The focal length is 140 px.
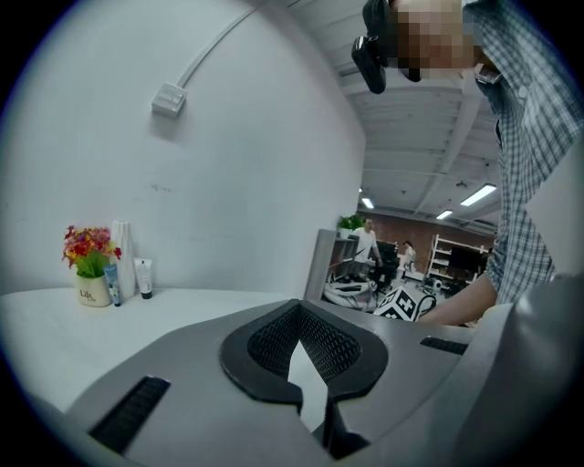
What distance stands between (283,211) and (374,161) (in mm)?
2718

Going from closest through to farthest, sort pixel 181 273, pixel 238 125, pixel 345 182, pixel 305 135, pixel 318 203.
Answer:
pixel 181 273, pixel 238 125, pixel 305 135, pixel 318 203, pixel 345 182

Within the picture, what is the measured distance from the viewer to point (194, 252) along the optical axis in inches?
16.93

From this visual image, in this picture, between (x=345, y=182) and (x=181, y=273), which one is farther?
(x=345, y=182)

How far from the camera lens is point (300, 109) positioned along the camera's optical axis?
65.9 cm

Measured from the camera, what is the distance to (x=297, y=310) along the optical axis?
0.09 metres

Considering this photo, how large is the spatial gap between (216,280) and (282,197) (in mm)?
503

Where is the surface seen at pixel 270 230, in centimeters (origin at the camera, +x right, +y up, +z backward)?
(-12.2, 1.6, -69.4)

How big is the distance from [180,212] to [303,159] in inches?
27.36

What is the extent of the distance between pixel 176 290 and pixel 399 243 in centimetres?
514.9

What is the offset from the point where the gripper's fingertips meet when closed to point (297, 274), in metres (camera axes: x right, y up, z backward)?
(0.015, -0.240, -0.861)

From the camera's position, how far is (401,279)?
11.901 feet

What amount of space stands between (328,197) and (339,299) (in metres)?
0.82

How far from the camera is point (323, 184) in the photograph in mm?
1005

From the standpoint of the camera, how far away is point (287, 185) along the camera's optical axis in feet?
2.38

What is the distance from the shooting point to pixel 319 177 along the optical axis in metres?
0.94

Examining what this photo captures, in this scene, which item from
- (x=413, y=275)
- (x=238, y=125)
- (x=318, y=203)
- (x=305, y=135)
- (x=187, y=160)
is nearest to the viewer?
(x=187, y=160)

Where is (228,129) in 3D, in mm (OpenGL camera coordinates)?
(-248, 390, -421)

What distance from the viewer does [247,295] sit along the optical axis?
46.1 centimetres

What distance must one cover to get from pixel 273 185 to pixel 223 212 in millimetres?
277

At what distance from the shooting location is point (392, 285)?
320.7cm

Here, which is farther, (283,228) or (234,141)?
(283,228)

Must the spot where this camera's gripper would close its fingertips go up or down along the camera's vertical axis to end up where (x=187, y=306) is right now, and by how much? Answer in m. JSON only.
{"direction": "down", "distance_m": 0.158}

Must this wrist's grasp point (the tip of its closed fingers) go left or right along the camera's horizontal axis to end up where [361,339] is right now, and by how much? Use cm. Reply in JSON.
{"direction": "right", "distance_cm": 2.4}

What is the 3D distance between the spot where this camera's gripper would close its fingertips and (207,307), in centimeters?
39.2

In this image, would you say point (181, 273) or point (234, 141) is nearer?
point (181, 273)

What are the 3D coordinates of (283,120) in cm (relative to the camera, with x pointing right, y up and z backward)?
(-5.8, 58.0, -59.5)
